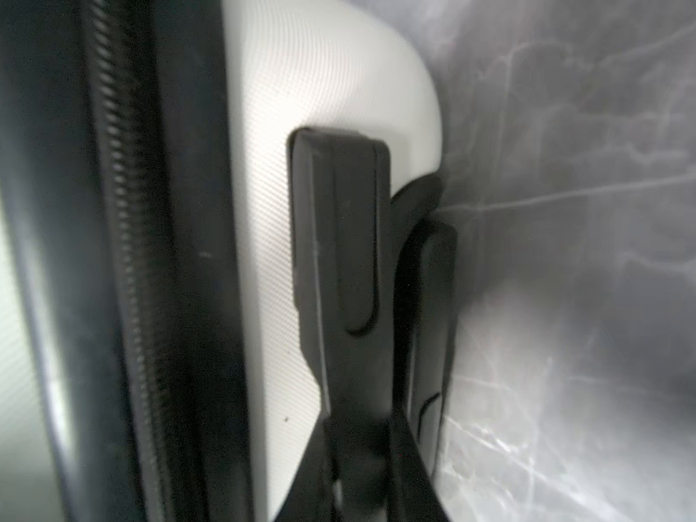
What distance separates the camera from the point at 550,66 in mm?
84

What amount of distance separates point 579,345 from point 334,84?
0.331 feet

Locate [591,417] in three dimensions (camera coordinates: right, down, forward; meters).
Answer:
(0.074, 0.045, 0.088)

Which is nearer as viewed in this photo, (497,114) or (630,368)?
(630,368)

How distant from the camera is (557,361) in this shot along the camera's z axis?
9.5 centimetres

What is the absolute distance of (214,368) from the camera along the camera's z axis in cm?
7.2

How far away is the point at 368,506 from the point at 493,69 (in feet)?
0.42

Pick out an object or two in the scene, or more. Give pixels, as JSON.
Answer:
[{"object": "black side handle", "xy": [339, 235]}]

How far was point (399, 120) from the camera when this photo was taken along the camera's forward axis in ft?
0.29

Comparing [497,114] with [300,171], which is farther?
[497,114]

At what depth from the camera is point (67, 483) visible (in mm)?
62

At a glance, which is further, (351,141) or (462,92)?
(462,92)

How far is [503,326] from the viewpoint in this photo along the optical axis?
11.0 cm

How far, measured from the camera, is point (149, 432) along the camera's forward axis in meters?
0.07

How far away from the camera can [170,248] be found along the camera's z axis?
0.208ft

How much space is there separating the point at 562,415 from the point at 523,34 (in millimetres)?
116

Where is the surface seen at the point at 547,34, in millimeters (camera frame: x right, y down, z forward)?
(59, -63, 83)

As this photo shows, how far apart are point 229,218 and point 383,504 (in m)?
0.07
